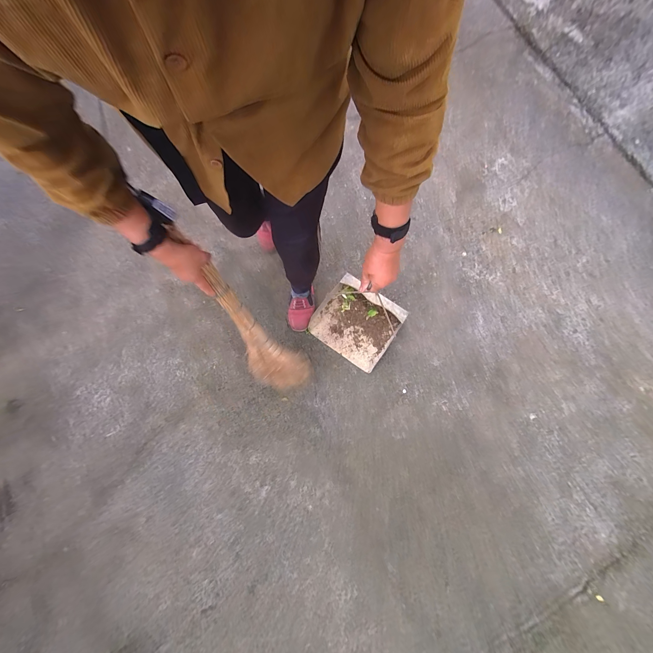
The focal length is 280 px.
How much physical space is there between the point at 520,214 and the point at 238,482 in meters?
1.579

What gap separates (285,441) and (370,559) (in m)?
0.473

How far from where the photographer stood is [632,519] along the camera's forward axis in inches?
37.89

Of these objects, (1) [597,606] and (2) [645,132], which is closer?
(1) [597,606]

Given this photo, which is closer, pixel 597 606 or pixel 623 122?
pixel 597 606

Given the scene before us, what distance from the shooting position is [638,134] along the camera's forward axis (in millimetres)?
1264

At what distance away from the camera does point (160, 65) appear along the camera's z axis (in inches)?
8.33

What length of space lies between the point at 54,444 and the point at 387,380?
1273 millimetres

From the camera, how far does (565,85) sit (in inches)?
52.51

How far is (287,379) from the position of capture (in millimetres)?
991

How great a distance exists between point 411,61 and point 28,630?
5.492 feet

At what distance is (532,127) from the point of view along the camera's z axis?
1310 millimetres

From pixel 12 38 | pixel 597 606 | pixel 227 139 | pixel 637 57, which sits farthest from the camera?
pixel 637 57

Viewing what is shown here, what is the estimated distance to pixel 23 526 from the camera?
0.981m

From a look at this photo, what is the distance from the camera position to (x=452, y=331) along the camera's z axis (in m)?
1.134

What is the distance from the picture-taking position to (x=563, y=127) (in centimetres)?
131.4

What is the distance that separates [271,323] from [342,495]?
0.687 meters

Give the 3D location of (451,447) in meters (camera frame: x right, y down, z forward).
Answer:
(0.453, 0.442, 1.032)

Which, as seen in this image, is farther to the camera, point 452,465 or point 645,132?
point 645,132

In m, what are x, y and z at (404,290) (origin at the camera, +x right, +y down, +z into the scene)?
(0.323, -0.147, 1.177)

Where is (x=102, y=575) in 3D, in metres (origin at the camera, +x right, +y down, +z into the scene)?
(-0.734, 0.815, 0.935)

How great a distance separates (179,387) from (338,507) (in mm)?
744

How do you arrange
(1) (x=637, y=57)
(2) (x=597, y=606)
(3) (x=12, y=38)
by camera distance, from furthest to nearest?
(1) (x=637, y=57), (2) (x=597, y=606), (3) (x=12, y=38)
